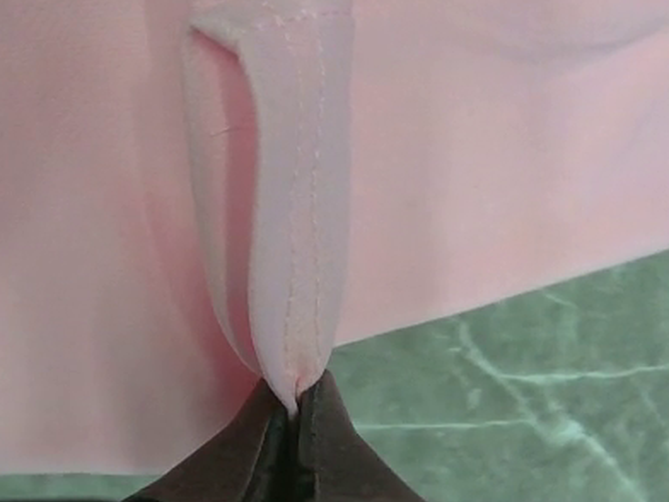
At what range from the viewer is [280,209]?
0.14 metres

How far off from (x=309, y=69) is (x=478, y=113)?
0.08m

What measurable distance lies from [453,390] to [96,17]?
0.551ft

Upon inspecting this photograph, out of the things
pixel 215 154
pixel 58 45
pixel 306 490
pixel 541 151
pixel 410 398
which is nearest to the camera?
pixel 306 490

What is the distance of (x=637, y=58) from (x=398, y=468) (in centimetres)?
16.2

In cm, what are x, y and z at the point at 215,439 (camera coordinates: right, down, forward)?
(-1.8, 2.8, 9.9)

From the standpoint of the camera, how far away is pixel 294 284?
140 millimetres

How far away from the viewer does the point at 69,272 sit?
0.17m

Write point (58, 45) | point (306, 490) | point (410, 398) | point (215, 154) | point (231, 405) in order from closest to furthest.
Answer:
point (306, 490) < point (215, 154) < point (58, 45) < point (231, 405) < point (410, 398)

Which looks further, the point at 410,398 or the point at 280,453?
the point at 410,398

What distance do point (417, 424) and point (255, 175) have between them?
0.14 m

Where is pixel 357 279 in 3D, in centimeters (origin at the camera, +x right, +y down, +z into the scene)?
(0.7, 0.9, 20.9)

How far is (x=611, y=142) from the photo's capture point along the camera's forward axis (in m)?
0.23

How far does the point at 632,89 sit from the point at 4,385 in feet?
0.69

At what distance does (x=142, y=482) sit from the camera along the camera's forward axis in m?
0.20

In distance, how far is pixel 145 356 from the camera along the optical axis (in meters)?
0.19

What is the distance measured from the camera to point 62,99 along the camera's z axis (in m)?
0.16

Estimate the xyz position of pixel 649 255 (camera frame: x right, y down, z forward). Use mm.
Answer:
(120, 2, 258)

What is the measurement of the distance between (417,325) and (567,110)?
8.4cm

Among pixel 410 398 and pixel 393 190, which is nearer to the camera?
pixel 393 190

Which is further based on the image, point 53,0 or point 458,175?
point 458,175

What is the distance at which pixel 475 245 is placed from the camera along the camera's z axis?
0.22 meters

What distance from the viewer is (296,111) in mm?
139
